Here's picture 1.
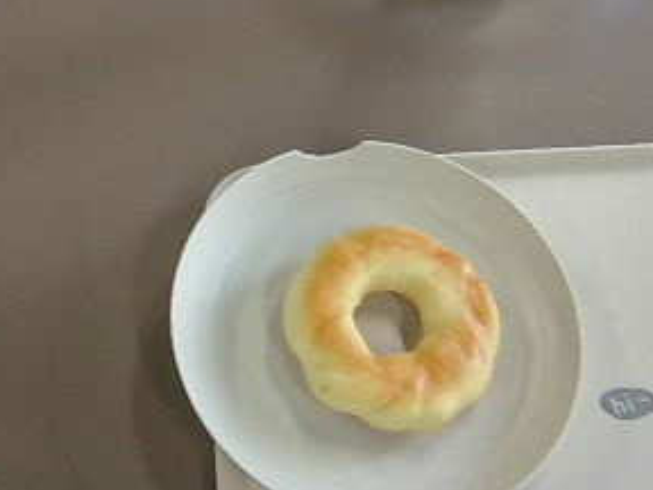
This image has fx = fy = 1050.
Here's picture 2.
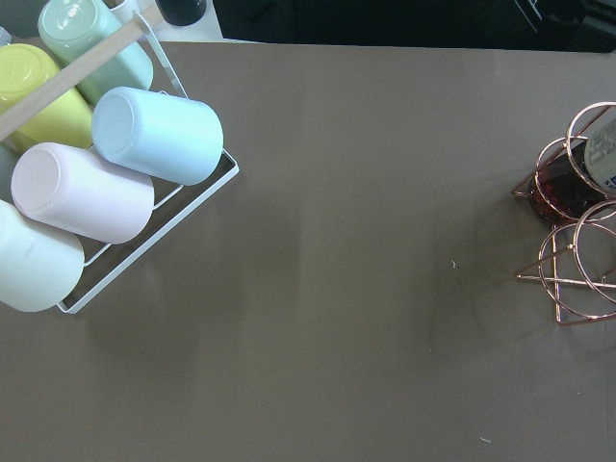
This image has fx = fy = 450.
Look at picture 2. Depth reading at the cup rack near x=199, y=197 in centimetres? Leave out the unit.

47.3

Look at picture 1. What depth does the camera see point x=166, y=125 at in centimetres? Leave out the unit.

59.3

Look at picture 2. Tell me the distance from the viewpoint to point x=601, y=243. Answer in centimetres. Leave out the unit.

45.4

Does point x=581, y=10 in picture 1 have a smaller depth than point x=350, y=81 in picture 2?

No.

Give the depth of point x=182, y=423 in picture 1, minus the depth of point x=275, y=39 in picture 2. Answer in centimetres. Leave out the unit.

-8.8

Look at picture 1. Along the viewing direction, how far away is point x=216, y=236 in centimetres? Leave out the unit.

52.8

